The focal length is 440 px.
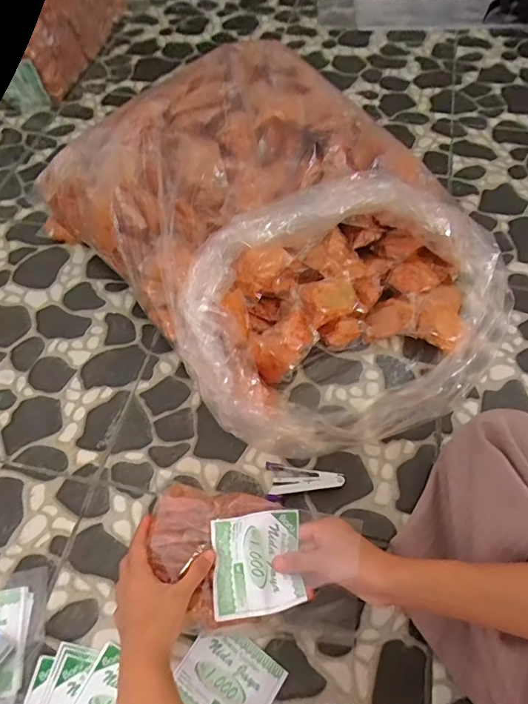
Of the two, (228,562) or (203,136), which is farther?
(203,136)

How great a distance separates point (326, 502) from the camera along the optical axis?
0.505 m

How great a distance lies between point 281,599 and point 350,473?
16.7 centimetres

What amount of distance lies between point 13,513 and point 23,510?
0.035 ft

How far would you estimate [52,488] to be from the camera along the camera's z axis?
520mm

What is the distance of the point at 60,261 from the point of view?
0.700 m

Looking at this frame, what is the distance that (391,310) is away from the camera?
59.6 cm

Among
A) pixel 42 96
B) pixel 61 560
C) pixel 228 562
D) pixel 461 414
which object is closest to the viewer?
pixel 228 562

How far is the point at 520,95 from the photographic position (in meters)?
0.819

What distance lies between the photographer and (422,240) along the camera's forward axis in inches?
21.82

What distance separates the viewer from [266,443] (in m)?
0.498

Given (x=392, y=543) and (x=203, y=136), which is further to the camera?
(x=203, y=136)

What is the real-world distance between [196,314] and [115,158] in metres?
0.242

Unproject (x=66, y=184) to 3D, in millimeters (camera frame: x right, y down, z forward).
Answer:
(-275, -233, 627)

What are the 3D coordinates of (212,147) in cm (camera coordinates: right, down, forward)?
(-6.4, -25.6, 56.7)

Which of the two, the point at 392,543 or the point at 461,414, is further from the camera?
the point at 461,414

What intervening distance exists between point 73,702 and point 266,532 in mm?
244

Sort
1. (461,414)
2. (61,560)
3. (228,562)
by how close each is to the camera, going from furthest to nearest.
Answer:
1. (461,414)
2. (61,560)
3. (228,562)

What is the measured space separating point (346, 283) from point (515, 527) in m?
0.348

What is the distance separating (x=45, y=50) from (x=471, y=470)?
3.192ft

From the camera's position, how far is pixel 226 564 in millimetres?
416

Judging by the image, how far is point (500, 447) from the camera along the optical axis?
415 millimetres

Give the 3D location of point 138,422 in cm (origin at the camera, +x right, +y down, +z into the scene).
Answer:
(-16.1, 9.0, 56.4)
